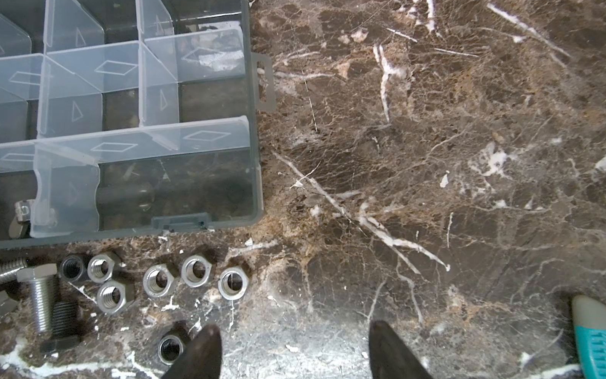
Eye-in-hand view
Q: Give me the direct distance from the black nut at pixel column 171, row 349 to the surface at column 231, row 318.
A: Roughly 5.1 cm.
Q: Let me know the depth of the black nut at pixel column 171, row 349.
A: It's 20.1 cm away.
Q: Ranking the surface at column 231, row 318 and the surface at column 84, row 142 by distance from the camera, which comes out farther?
A: That would be the surface at column 231, row 318.
Q: From the camera, how far is the surface at column 278, row 221?
A: About 22.0 cm.
Q: Is the surface at column 491, row 301 less than 32 cm from the camera?
A: Yep
